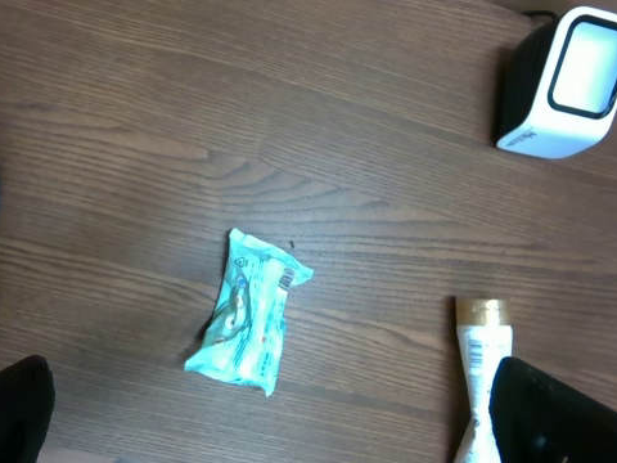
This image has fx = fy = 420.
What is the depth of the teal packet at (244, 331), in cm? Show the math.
Real size ≈ 12.4 cm
Endpoints: (227, 383), (273, 246)
Size in pixels = √((273 - 227)² + (383 - 246)²) = 145 px
Depth = focal length × real size / size in pixels = 420 × 12.4 / 145 = 35.9 cm
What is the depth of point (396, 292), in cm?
41.4
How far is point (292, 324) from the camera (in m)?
0.392
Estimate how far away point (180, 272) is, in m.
0.378
